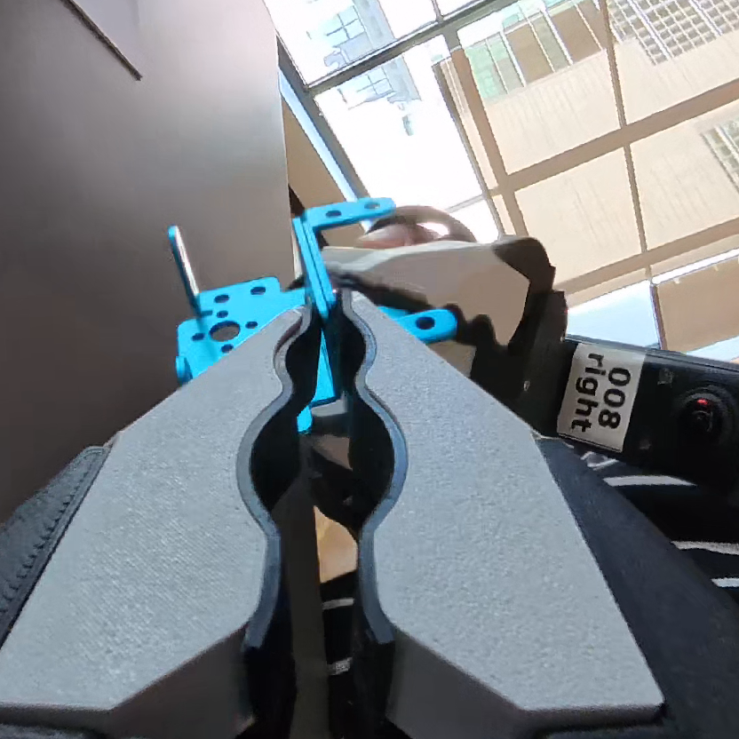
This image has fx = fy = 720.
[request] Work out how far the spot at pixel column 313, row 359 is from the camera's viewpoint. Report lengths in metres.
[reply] 0.126 m.
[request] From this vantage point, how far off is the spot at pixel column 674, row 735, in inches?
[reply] 2.5 in.
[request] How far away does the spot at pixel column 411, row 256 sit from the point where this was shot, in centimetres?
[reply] 17.8 cm.
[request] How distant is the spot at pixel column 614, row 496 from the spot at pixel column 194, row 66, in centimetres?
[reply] 38.4 cm.
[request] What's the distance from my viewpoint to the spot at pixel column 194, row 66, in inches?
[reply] 15.7 in.
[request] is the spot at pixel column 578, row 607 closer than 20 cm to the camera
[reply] Yes.
